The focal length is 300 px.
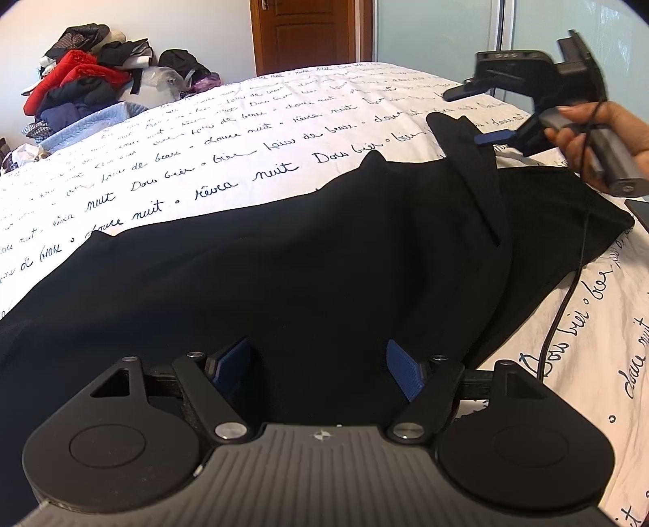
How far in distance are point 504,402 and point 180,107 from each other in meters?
0.64

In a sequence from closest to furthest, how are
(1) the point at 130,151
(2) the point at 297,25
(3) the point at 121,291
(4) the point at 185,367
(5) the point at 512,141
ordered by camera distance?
(4) the point at 185,367 → (3) the point at 121,291 → (5) the point at 512,141 → (1) the point at 130,151 → (2) the point at 297,25

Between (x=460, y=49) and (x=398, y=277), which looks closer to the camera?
(x=398, y=277)

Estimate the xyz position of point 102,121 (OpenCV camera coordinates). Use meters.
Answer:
(-0.676, -0.470, 0.666)

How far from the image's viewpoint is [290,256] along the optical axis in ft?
0.60

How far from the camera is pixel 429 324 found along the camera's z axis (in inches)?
5.97

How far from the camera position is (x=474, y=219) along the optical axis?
197 mm

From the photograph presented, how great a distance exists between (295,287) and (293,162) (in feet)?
0.50

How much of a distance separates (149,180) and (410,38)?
1.29m

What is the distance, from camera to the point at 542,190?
0.23 m

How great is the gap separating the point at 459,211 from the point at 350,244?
0.292 feet

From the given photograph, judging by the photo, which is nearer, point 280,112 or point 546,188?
point 546,188

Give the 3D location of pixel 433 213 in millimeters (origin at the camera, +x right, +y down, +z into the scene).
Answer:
(80, -43, 203)

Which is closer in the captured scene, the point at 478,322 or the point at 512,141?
the point at 478,322

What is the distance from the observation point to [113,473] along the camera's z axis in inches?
1.55

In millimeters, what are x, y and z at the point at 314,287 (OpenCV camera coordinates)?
(-4, 8, 166)

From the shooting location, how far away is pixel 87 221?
0.23 metres

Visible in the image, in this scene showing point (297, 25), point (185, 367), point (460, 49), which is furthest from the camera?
point (297, 25)

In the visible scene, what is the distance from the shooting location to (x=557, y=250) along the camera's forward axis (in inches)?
7.01

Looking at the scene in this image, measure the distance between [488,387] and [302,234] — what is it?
143mm

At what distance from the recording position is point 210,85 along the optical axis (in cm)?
167.4

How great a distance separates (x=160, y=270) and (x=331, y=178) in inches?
6.05

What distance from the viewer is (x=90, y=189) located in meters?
0.28
